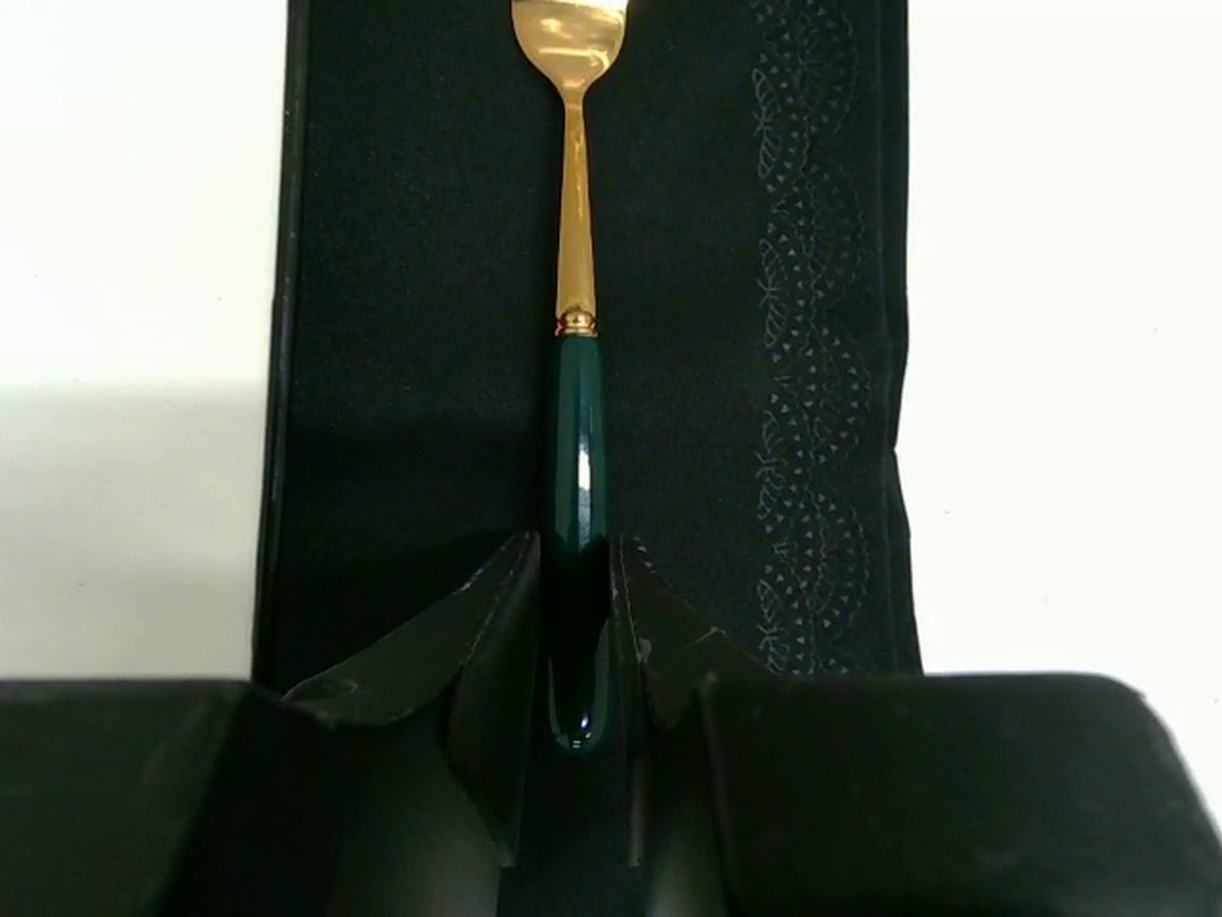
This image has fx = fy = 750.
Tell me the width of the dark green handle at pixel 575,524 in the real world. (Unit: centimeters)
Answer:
1.2
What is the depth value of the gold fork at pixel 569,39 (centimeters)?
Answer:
14.9
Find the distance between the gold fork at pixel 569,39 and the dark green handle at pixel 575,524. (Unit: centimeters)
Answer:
9.7
